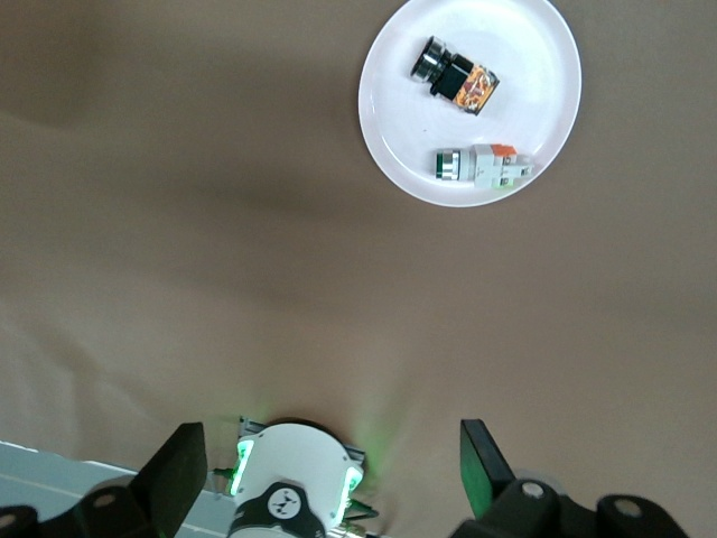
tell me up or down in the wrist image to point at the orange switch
Should be up.

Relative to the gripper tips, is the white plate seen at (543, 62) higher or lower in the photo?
The white plate seen at (543, 62) is higher in the photo.

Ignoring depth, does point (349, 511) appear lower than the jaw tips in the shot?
Yes.

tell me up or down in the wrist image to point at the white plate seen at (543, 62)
Should be up.

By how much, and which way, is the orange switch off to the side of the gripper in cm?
Just about 9.2 cm right.

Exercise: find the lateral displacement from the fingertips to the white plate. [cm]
Roughly 16.3 cm right for the white plate.

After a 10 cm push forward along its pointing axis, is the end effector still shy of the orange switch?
yes

